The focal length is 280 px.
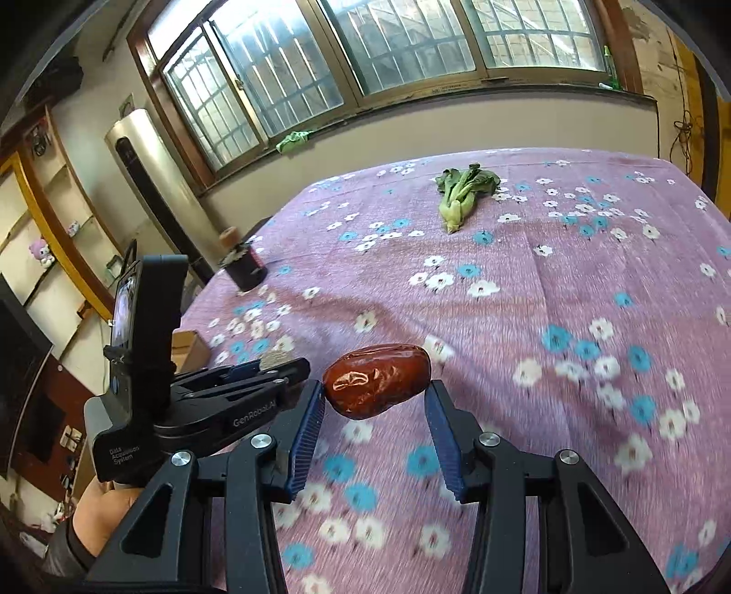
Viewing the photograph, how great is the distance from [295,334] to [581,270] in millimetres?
287

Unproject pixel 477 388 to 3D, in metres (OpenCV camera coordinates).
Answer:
(0.068, 0.048, 0.171)

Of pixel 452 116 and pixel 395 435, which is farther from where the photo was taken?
pixel 452 116

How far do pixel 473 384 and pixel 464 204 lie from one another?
9.11 inches

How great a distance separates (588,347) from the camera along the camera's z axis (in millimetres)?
158

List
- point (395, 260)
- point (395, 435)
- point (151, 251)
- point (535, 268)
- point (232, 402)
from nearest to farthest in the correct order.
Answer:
1. point (232, 402)
2. point (395, 435)
3. point (535, 268)
4. point (395, 260)
5. point (151, 251)

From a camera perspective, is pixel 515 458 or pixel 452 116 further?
pixel 452 116

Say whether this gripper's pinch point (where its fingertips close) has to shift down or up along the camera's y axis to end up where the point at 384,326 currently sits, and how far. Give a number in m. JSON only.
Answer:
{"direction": "up", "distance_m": 0.026}

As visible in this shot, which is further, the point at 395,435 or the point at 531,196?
the point at 531,196

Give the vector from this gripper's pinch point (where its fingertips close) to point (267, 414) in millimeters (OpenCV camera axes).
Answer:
(-59, 18, 11)

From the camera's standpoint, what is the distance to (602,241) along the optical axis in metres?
0.213

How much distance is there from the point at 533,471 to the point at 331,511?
0.450ft

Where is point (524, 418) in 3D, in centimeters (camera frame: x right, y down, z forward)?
(9.2, 6.3, 14.5)

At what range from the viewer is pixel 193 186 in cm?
163.2

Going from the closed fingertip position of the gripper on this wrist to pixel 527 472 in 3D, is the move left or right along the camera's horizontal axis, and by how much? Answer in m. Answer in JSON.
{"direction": "right", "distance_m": 0.044}

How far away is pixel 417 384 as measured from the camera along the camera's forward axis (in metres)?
0.117

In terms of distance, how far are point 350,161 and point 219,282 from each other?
105.4cm

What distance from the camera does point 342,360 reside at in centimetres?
12.2

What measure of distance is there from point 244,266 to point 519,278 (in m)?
0.355

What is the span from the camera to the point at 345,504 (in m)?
0.149

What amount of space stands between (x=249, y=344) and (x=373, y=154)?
117.6 centimetres

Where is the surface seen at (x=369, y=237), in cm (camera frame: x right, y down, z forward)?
(-0.5, -10.3, 36.9)

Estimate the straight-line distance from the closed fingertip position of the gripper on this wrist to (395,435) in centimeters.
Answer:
6.3

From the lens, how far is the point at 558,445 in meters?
0.124

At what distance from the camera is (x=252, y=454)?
6.9cm

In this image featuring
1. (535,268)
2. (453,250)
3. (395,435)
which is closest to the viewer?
(395,435)

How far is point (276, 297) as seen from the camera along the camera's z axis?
0.345 metres
